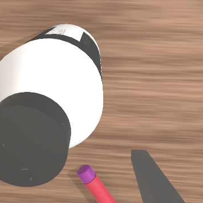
farther from lens, the bottle at x=34, y=119 or pixel x=185, y=14 = pixel x=185, y=14
depth of pixel x=34, y=29 (millimeters) = 211
distance between pixel x=29, y=26 and the bottle at x=34, y=119 (millimeters) = 148
